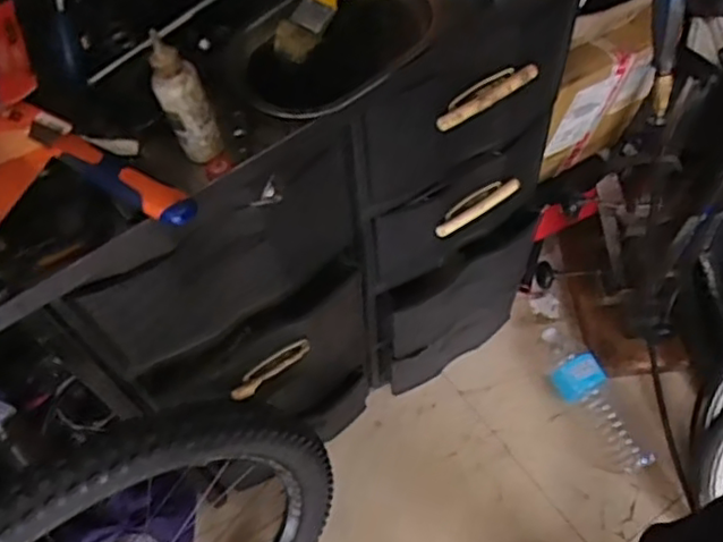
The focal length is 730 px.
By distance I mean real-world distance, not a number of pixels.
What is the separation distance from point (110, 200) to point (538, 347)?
1.035 metres

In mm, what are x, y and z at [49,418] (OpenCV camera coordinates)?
(-556, 263, 1284)

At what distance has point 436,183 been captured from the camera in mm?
938

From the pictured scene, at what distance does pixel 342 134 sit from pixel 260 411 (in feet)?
1.155

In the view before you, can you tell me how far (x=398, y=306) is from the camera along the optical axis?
1151mm

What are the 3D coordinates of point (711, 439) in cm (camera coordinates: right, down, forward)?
(58.4, 28.2, 121.9)

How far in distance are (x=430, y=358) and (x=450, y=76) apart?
2.463 feet

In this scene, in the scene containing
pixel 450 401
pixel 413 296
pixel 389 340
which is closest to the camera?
pixel 413 296

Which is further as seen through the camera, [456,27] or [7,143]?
[456,27]

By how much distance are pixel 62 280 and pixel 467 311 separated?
2.544 ft

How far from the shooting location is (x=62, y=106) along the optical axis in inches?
26.95

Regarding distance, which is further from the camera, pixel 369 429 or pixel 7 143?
pixel 369 429

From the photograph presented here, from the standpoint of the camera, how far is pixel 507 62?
32.77 inches

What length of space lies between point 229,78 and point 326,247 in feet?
0.863

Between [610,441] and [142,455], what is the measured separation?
905 millimetres

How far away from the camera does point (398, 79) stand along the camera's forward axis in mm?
724

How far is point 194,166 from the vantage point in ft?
2.251

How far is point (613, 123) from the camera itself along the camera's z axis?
1.317m

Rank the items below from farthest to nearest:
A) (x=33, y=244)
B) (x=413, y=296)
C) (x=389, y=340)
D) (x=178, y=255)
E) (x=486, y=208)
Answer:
(x=389, y=340)
(x=413, y=296)
(x=486, y=208)
(x=178, y=255)
(x=33, y=244)

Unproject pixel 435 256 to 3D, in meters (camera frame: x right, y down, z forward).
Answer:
(0.109, -0.021, 1.074)

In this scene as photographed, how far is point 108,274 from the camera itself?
0.662m

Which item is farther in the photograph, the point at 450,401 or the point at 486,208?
the point at 450,401

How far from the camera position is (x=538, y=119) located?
0.983 meters
